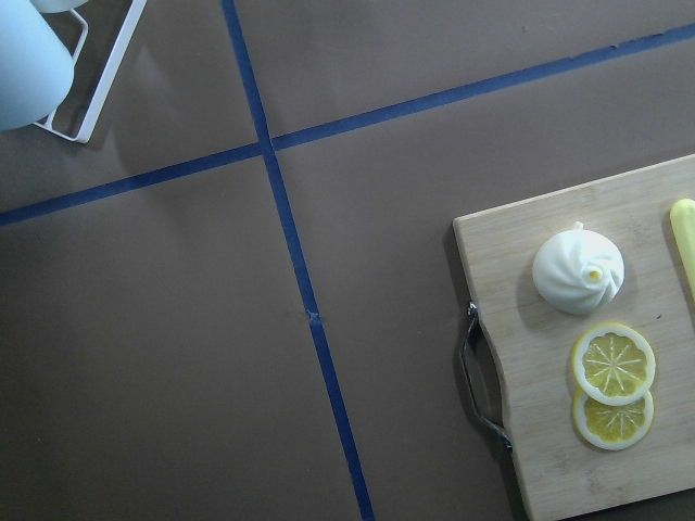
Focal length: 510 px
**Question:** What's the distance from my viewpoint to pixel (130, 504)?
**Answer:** That's 395 mm.

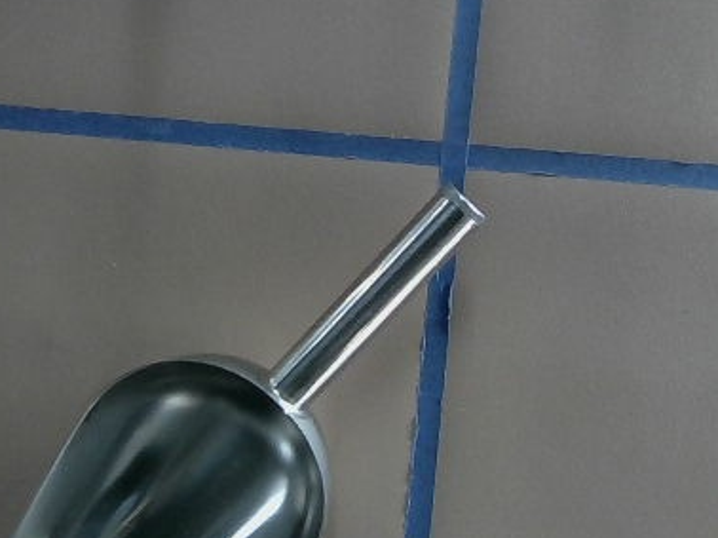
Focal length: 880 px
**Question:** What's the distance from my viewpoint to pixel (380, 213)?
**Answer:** That's 354 mm.

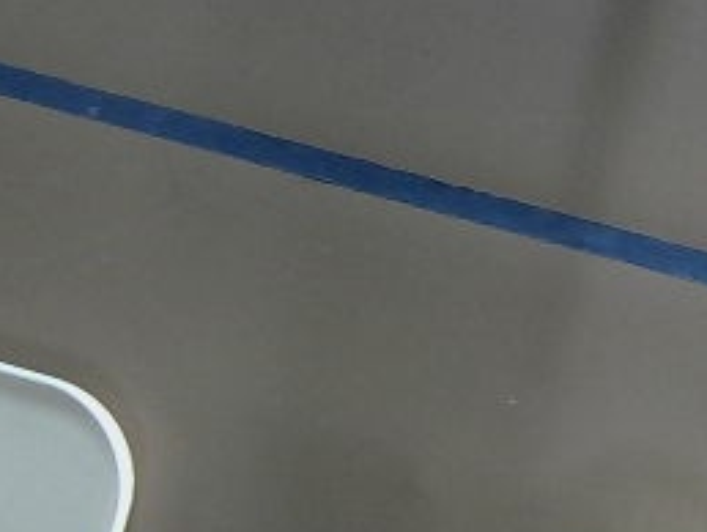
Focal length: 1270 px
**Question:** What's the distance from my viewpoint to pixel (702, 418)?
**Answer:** That's 383 mm.

